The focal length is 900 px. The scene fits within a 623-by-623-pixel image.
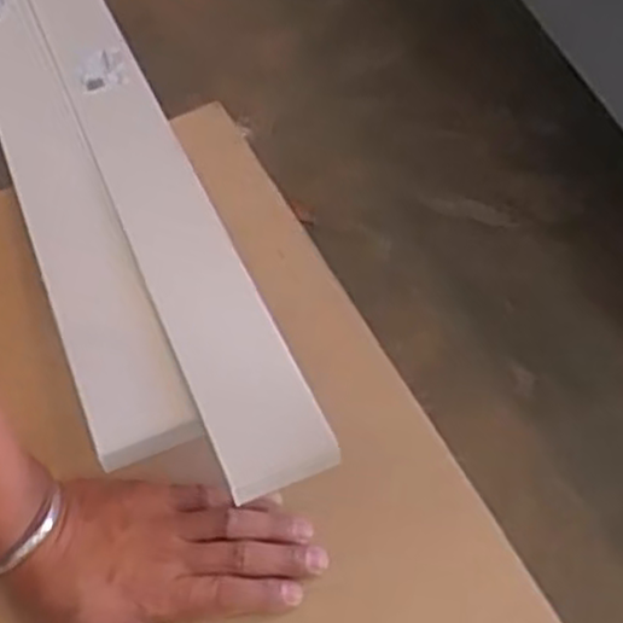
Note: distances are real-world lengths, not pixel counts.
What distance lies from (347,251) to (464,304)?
109mm

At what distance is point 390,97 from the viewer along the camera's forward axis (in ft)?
2.85

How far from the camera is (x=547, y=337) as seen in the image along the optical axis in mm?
727

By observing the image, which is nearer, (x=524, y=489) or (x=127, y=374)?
(x=127, y=374)

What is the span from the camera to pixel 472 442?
2.232 ft

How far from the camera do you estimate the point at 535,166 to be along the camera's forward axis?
0.82m

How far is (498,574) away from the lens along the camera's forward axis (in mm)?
511

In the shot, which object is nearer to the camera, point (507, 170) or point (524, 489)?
point (524, 489)

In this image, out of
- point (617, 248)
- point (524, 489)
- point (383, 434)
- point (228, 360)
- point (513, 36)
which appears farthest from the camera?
point (513, 36)

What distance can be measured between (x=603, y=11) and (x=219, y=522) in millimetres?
533

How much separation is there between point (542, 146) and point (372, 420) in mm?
383

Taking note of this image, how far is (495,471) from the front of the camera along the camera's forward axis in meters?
0.67

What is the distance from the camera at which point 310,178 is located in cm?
80.7

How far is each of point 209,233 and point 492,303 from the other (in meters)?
0.29

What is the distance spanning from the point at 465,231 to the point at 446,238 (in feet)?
0.06

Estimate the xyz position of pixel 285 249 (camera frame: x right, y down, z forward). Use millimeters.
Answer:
(-18, -42, 615)

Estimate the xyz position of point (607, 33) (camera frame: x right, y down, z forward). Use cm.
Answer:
(24.3, -22.9, 77.1)

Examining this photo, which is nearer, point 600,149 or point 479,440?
point 479,440

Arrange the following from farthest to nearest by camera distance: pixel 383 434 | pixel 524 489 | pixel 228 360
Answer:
pixel 524 489 > pixel 383 434 > pixel 228 360

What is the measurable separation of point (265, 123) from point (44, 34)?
0.21 m

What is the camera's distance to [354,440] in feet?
1.81

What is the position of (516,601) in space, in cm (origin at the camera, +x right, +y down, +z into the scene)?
(11.3, 16.2, 50.3)

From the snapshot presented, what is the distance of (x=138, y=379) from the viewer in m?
0.50
